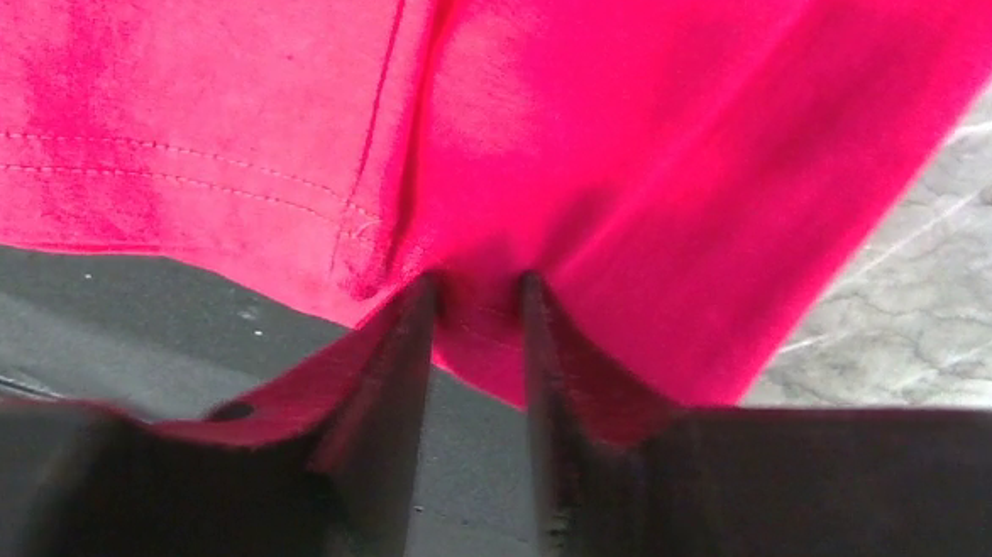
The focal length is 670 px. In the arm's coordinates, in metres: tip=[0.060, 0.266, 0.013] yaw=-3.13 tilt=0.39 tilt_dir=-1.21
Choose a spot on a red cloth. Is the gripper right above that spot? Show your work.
Red cloth: at (315, 55)
Spot straight below the gripper: (477, 294)
Gap right in the picture ≈ -0.029 m
Gap up in the picture ≈ 0.053 m
Picture right, in the arm's axes = (cos(yaw), sin(yaw)) = (cos(-3.13), sin(-3.13)) = (-1.000, -0.012)
Picture up, in the arm's axes = (-sin(yaw), cos(yaw)) = (0.012, -1.000)
Move = gap right × picture right + gap up × picture up = -0.029 × (-1.000, -0.012) + 0.053 × (0.012, -1.000) = (0.030, -0.053) m
Target = tip + move = (0.060, 0.266) + (0.030, -0.053) = (0.090, 0.213) m
Distance to move = √(0.030² + (-0.053)²) = 0.061 m
Lined up (within 0.02 m)? 0.061 ≥ 0.02, so no
